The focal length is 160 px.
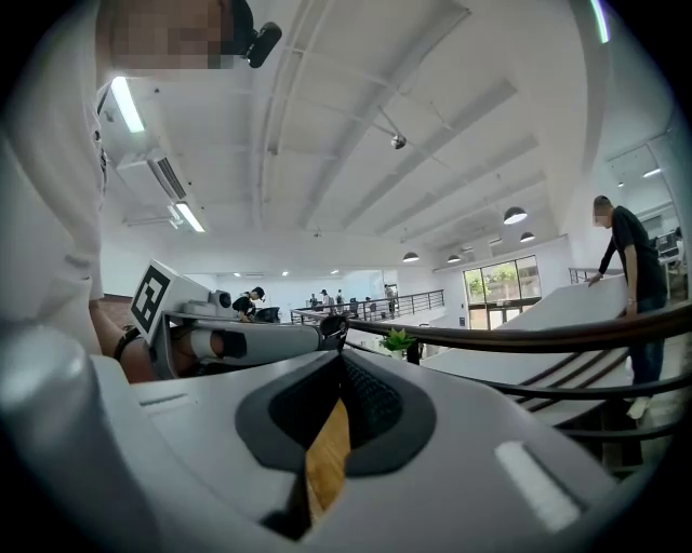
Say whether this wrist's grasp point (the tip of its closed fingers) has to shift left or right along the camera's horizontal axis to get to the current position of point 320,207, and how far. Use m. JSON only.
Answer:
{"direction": "left", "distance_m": 0.589}

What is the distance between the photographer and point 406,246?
22.076 ft

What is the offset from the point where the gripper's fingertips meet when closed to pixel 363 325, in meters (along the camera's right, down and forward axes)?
(0.186, 0.398, 1.175)

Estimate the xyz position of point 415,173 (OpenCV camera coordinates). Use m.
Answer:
(1.732, -2.270, 3.319)

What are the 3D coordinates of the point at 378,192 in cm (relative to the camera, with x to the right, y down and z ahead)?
(96.4, -200.5, 395.4)

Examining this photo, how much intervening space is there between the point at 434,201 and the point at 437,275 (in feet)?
12.16

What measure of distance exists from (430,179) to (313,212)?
10.493 feet

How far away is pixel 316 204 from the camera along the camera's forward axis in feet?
13.18

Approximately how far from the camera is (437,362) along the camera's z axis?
218.0cm

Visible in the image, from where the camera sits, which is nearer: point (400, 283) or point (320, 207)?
point (320, 207)

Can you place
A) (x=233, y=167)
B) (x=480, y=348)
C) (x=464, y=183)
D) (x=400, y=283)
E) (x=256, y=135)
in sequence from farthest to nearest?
(x=400, y=283)
(x=464, y=183)
(x=233, y=167)
(x=256, y=135)
(x=480, y=348)

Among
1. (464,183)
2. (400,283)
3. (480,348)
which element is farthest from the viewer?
(400,283)

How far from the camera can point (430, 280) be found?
21.601 ft

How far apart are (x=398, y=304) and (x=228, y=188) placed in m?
6.52

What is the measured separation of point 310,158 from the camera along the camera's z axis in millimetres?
2641

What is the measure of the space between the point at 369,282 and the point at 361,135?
527.5 centimetres

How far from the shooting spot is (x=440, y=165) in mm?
3022

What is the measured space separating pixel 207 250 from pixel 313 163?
377.0cm

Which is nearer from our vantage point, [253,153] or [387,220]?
[253,153]

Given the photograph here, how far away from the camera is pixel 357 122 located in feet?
6.67

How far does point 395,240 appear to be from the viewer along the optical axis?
21.511ft

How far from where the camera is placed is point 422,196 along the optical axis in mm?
4171

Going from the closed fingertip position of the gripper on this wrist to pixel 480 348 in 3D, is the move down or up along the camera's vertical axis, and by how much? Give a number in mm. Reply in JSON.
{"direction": "down", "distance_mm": 263}

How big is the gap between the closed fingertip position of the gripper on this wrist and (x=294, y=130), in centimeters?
299.6

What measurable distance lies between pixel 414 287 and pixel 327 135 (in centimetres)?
607.4

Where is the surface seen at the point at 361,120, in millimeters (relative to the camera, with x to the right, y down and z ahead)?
(237, -1778, 1532)

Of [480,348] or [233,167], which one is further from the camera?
[233,167]
